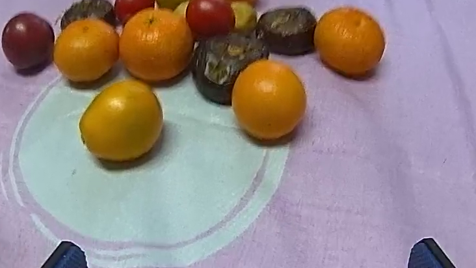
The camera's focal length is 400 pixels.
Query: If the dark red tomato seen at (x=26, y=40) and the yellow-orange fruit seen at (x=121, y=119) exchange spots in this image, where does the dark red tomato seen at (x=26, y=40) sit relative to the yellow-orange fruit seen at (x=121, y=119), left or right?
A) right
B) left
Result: A) right
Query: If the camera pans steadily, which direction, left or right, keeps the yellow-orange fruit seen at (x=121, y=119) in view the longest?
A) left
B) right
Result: A) left
